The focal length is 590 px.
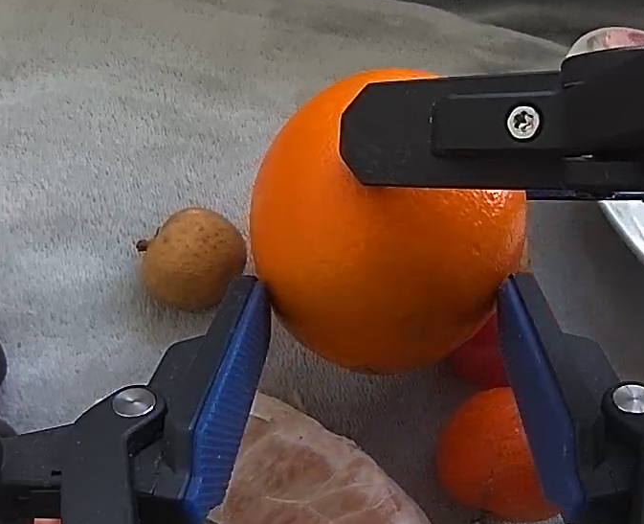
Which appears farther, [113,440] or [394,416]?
[394,416]

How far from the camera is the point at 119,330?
15.7cm

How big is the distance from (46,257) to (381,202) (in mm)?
106

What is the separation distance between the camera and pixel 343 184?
0.109m

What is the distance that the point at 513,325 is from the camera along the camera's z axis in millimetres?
105

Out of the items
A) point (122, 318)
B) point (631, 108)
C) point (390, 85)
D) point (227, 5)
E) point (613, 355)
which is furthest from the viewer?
point (227, 5)

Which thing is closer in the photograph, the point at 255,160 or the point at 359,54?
the point at 255,160

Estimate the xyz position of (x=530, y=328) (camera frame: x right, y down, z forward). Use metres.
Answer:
(0.036, 0.013, 0.099)

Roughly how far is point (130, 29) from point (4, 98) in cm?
5.7

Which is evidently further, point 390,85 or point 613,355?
point 613,355

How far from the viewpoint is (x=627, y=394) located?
77mm

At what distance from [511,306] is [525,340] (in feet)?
0.036

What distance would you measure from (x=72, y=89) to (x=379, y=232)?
0.449 feet

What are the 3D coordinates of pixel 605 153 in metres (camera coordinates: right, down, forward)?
(0.035, -0.012, 0.066)

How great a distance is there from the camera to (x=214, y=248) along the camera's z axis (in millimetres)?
155

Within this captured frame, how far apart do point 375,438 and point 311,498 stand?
0.034m

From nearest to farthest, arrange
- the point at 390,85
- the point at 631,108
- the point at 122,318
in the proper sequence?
the point at 631,108, the point at 390,85, the point at 122,318

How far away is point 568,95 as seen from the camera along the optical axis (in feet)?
0.219

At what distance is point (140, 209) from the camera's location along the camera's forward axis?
6.89 inches

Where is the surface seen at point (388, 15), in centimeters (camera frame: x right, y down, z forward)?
(3.0, -11.1, 25.0)

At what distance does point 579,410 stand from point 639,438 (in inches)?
0.42

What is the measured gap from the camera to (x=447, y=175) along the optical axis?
8.7cm

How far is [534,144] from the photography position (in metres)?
0.072
